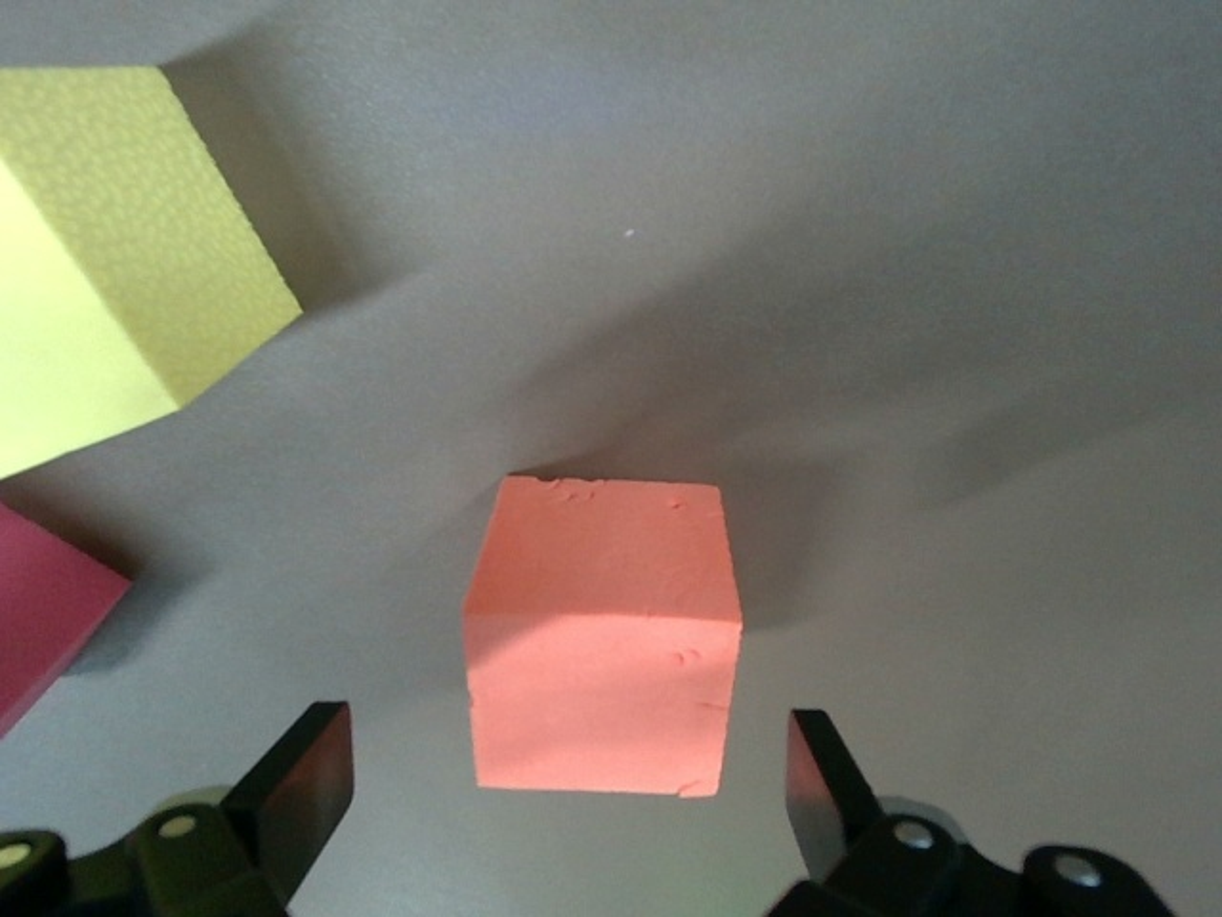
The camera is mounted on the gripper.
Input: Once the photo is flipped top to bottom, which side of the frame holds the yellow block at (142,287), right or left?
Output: Left
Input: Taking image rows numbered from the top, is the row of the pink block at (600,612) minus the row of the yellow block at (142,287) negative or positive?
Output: Positive
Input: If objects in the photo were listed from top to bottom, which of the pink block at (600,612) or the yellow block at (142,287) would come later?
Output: The pink block
